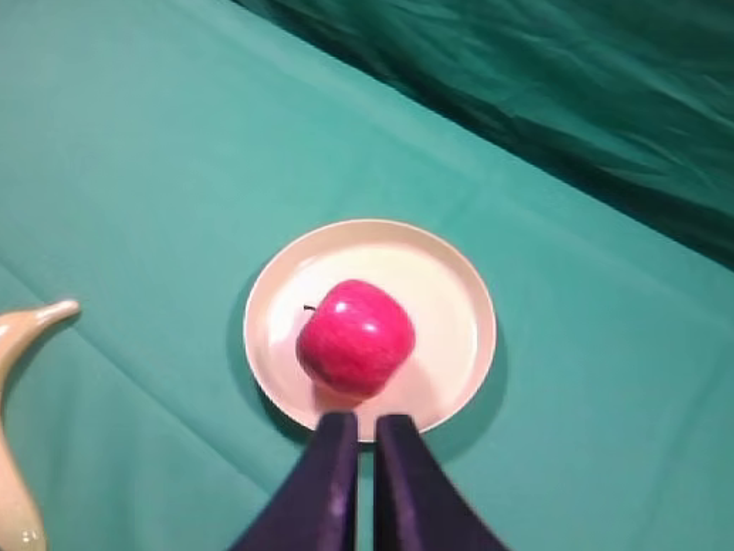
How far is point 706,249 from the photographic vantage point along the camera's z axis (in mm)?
580

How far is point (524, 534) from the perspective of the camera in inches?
17.69

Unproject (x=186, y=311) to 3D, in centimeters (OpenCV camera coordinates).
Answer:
(-13.8, 2.8, 53.8)

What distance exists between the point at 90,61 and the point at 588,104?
475 millimetres

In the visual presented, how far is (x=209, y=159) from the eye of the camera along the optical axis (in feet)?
2.041

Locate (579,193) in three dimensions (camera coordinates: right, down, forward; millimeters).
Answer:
(182, -70, 601)

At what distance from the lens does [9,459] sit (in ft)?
1.487

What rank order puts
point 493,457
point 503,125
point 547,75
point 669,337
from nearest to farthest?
point 493,457
point 669,337
point 547,75
point 503,125

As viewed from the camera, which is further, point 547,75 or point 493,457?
point 547,75

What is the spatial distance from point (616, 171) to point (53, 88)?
1.727ft

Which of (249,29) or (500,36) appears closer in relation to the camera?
(500,36)

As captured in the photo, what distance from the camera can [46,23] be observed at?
72.4 cm

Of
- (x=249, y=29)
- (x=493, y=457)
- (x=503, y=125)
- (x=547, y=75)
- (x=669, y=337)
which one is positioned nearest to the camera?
(x=493, y=457)

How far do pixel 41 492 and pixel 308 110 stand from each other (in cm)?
38.8

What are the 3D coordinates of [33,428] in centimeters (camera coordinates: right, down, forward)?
(-23.0, 10.5, 48.7)

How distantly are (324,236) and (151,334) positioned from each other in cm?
15.2

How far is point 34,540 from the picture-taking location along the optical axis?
42.7 cm

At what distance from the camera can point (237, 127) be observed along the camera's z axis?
0.644 m

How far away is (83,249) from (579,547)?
1.408 ft

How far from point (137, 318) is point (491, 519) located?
294mm

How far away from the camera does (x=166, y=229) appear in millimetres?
580

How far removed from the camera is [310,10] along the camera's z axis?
0.707 m

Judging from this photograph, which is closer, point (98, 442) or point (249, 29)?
point (98, 442)
